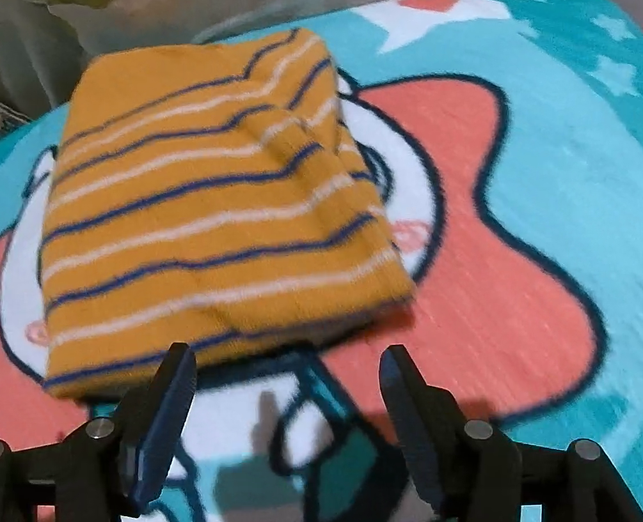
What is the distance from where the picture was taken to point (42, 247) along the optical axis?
0.193m

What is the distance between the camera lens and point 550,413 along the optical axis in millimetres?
168

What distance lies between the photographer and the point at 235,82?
22.2cm

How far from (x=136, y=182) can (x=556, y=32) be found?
0.393 meters

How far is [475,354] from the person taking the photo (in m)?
0.189

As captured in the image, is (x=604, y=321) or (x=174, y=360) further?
(x=604, y=321)

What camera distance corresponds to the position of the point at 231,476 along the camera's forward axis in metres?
0.178

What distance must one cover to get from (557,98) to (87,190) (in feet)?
1.104

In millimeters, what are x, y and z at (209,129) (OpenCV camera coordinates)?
(-64, -76, 211)

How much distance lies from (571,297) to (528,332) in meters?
0.035

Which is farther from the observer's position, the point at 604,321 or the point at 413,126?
the point at 413,126

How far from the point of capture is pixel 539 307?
19.2 cm

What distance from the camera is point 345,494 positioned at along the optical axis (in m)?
0.168

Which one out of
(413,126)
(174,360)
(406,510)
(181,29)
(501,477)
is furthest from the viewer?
(181,29)

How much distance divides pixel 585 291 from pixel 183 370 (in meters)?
0.210

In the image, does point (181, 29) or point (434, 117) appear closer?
point (434, 117)

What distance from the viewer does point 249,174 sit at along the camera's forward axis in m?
0.195

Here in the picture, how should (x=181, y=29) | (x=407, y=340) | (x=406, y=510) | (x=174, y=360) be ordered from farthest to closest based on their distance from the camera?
(x=181, y=29) → (x=407, y=340) → (x=406, y=510) → (x=174, y=360)

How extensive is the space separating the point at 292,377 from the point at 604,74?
0.360 m

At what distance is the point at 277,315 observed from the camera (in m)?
0.166

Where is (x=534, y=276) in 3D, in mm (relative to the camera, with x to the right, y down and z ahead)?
(121, 10, 200)

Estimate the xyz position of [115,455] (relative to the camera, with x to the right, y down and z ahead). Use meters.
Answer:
(-0.043, 0.043, 0.069)

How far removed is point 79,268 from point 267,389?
4.72 inches
